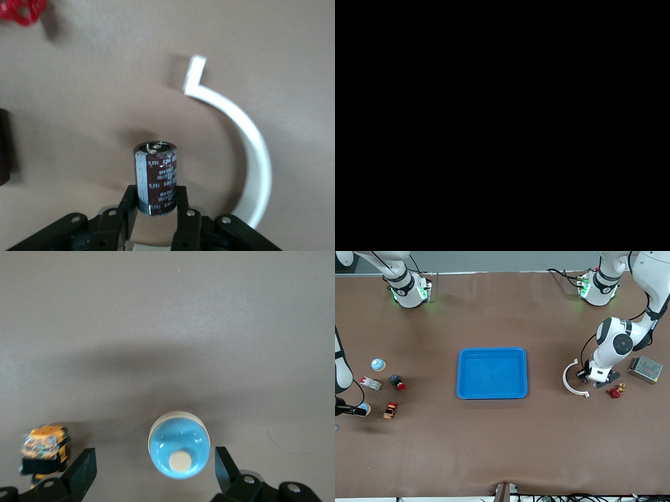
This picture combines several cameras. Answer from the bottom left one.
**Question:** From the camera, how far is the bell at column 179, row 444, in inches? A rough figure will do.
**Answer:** 7 in

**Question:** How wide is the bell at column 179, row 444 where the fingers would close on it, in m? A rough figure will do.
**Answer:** 0.06 m

